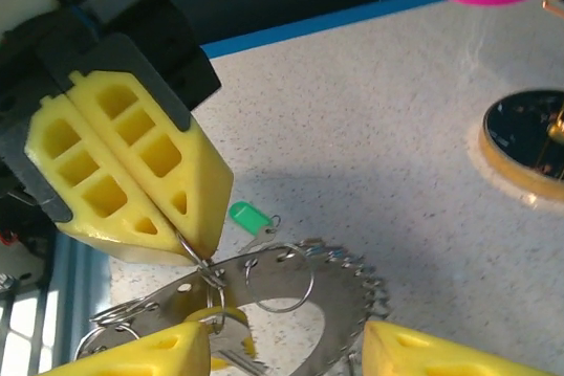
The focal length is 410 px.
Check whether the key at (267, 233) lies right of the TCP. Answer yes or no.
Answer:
no
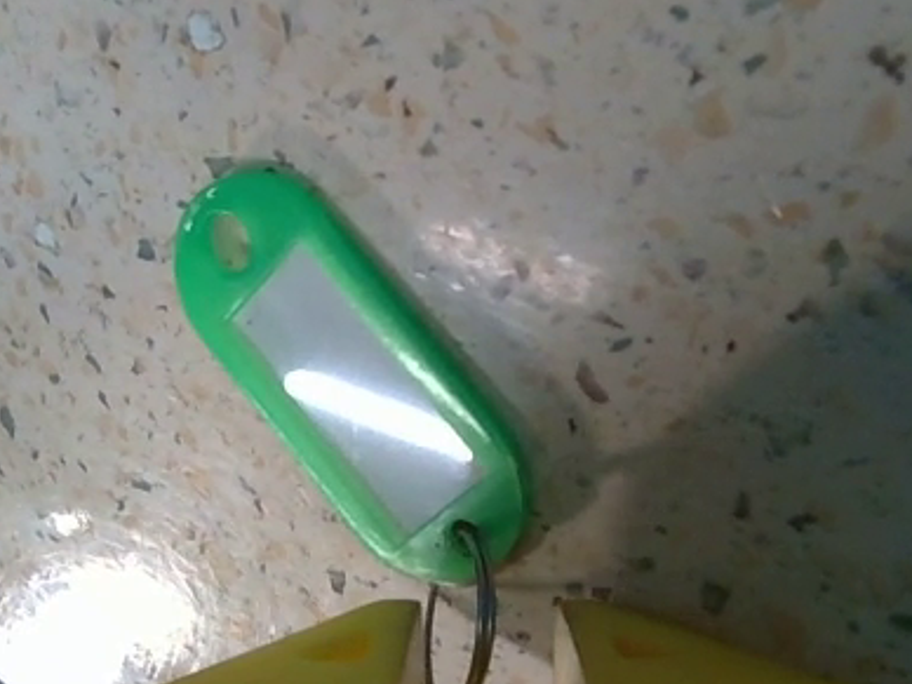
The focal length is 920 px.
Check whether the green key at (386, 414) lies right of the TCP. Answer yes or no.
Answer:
no
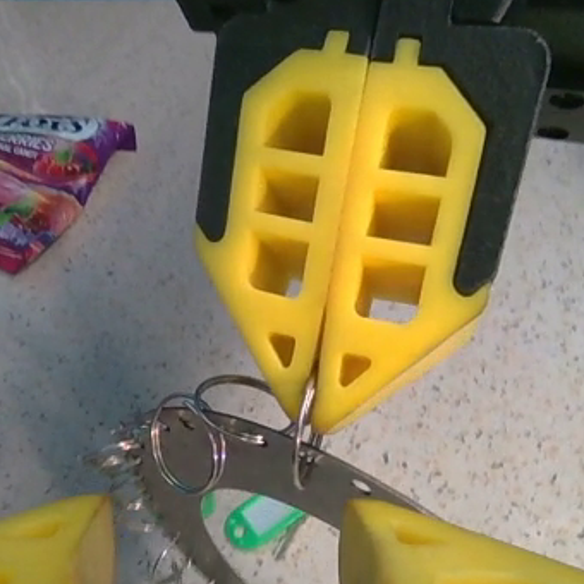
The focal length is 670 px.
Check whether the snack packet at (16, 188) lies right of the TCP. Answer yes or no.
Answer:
no
